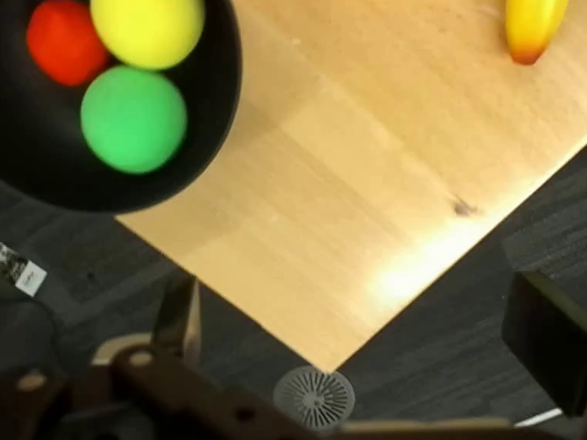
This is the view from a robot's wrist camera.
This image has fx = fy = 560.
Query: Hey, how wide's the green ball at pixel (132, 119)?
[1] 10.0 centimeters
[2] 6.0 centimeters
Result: 2
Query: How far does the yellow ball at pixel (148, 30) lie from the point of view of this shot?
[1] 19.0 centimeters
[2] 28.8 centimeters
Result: 2
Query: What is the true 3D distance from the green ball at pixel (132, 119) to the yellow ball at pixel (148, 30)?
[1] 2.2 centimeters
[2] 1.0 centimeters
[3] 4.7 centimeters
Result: 3
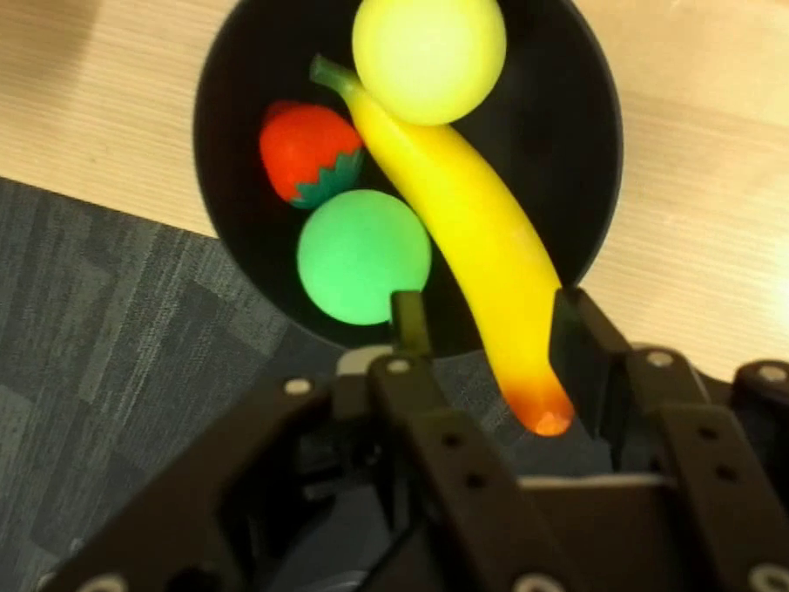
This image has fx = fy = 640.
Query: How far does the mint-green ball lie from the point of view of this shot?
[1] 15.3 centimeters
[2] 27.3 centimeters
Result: 2
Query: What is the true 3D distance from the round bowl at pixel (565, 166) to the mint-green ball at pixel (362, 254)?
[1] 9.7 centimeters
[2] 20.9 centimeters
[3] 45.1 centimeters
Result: 1
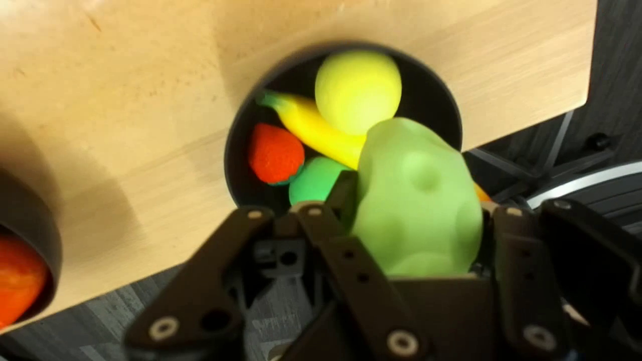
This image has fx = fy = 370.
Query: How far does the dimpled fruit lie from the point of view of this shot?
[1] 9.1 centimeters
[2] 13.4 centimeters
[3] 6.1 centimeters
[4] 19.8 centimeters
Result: 2
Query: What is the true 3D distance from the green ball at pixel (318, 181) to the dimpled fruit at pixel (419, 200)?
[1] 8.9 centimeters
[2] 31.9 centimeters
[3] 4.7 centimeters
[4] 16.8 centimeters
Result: 4
